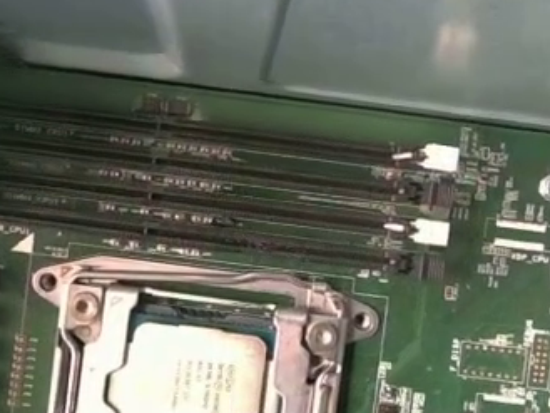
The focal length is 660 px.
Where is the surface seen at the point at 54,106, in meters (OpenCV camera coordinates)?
(-0.067, -0.030, 0.196)

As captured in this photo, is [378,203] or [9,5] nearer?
[9,5]

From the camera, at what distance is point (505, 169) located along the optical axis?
0.674 feet

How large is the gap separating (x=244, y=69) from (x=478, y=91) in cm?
5.9

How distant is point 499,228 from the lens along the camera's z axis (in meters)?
0.205

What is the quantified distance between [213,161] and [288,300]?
0.047m

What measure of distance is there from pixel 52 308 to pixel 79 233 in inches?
0.95

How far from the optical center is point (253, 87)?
19.4 centimetres

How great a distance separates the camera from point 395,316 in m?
0.203

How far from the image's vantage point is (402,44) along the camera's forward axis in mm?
133

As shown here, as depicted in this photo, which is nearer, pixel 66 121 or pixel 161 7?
pixel 161 7

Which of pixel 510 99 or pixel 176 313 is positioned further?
pixel 176 313

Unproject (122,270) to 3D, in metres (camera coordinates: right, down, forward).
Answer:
(-0.046, 0.019, 0.196)

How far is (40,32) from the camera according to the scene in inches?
6.66

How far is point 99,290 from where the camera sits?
0.632 ft

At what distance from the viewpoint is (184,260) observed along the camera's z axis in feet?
0.650

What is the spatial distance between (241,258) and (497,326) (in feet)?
0.264

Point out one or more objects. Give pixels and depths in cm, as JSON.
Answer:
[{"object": "green motherboard", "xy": [500, 356], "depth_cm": 20.6}, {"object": "metal-framed socket", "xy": [86, 318], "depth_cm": 19.0}, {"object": "flat silver-grey square cpu", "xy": [191, 403], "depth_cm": 19.2}]
